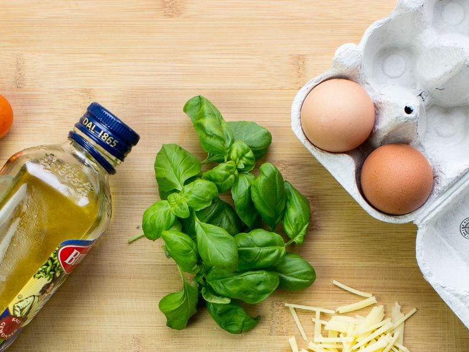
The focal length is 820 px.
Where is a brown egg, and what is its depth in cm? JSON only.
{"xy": [396, 179], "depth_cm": 48.2}
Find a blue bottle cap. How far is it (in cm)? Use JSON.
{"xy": [107, 130], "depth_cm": 48.3}
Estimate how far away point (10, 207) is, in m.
0.52
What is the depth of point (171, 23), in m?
0.55
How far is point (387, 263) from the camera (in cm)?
54.8
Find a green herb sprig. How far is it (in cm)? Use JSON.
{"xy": [225, 225], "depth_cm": 52.5}
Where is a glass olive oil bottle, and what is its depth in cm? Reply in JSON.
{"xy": [0, 270], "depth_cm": 51.4}
